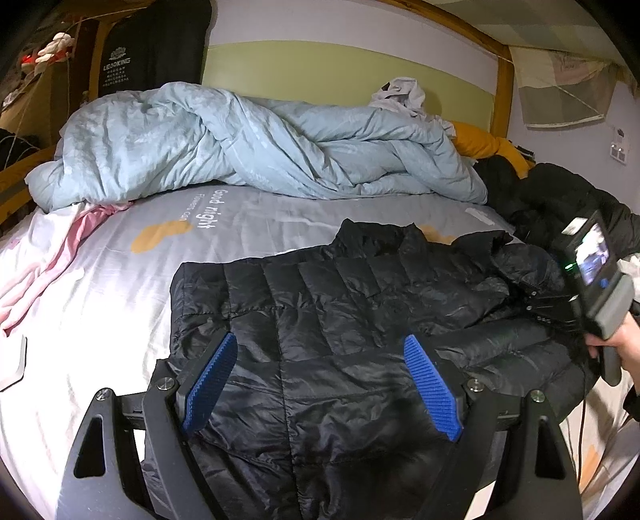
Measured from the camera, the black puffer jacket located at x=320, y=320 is 23.9 cm away.
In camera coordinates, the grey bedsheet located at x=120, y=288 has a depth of 27.0 cm.
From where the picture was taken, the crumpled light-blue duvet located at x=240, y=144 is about 53.6 cm away.
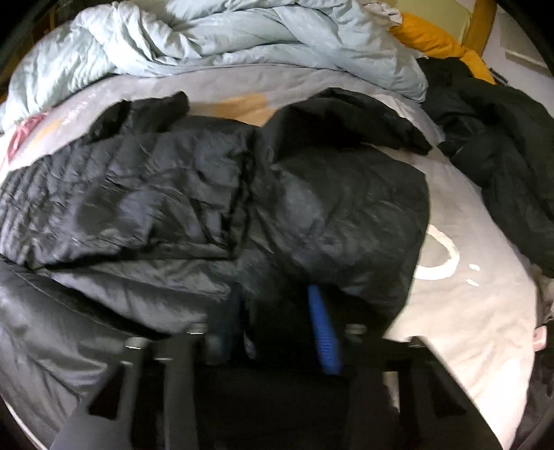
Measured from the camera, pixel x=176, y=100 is 20.2 cm away.
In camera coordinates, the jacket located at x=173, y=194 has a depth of 11.8 cm.
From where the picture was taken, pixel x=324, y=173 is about 12.6 cm away.
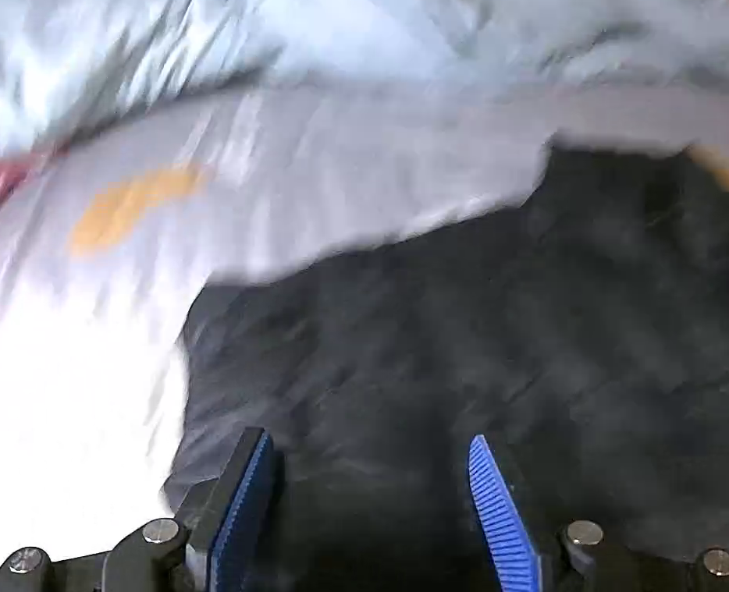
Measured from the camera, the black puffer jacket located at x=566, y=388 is 18.3 cm away.
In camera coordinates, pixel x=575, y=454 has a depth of 16.3 cm.
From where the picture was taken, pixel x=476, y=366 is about 19.1 cm away.
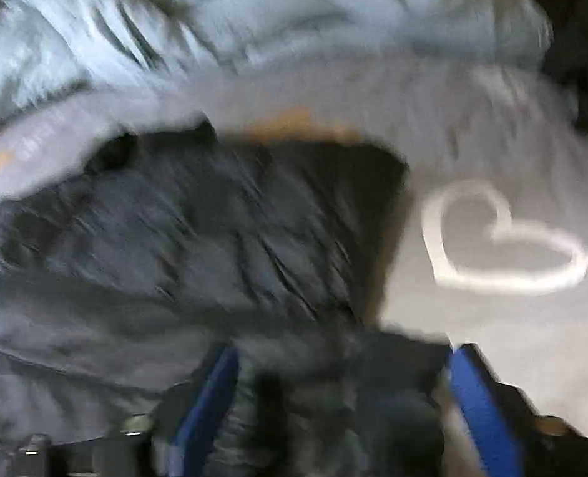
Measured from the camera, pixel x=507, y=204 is 27.1 cm away.
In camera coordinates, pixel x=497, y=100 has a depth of 41.8 cm.
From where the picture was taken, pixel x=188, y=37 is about 53.5 cm away.
